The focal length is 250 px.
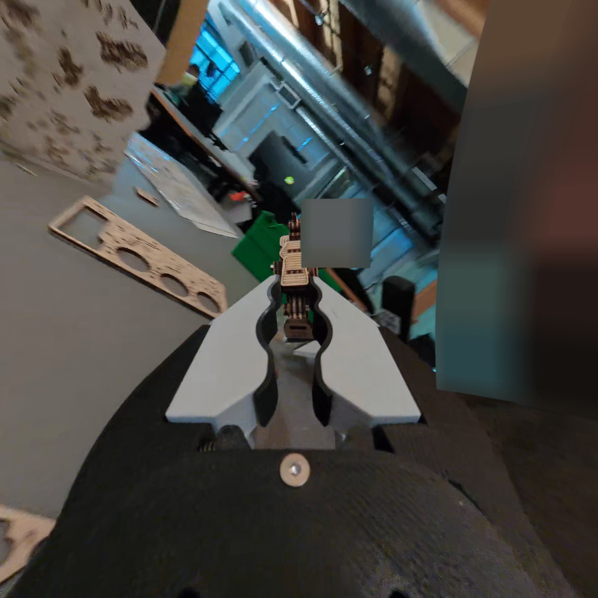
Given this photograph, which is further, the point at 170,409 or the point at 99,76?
the point at 99,76

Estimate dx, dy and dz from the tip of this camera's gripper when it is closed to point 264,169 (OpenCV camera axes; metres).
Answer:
(-0.493, -1.835, 3.441)

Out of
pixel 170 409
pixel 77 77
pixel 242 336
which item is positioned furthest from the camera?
pixel 77 77

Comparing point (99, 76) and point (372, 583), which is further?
point (99, 76)

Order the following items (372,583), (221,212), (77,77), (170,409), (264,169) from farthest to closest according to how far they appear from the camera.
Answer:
1. (264,169)
2. (221,212)
3. (77,77)
4. (170,409)
5. (372,583)

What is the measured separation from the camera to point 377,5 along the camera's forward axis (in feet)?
7.362

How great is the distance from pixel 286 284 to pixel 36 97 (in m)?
0.266

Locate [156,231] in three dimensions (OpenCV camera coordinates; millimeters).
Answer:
(-179, -85, 314)

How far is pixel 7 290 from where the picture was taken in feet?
0.441

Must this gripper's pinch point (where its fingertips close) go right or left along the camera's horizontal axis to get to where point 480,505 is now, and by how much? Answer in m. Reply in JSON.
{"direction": "right", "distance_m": 0.035}

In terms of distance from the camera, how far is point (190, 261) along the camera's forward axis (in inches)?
13.03

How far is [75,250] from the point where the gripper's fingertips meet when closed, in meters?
0.175

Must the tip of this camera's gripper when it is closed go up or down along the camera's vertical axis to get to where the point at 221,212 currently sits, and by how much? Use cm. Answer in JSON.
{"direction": "up", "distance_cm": 21.9}

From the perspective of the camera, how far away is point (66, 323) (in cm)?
14.7

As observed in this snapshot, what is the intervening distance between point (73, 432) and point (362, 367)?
0.441ft

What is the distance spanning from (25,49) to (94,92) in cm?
5.3

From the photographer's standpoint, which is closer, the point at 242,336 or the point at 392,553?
the point at 392,553

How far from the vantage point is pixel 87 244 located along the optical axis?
204mm

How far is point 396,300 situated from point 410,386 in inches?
11.45

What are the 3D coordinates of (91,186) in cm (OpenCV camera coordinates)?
(-22.1, -12.0, 26.8)

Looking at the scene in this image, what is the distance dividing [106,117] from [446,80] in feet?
9.858

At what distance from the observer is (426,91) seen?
3.325 meters

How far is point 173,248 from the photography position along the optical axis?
0.318 metres

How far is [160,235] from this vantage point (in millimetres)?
315

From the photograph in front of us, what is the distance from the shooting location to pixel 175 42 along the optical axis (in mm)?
292

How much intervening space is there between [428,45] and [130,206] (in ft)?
9.931

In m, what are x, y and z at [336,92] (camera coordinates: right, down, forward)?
(0.668, -3.706, 4.500)
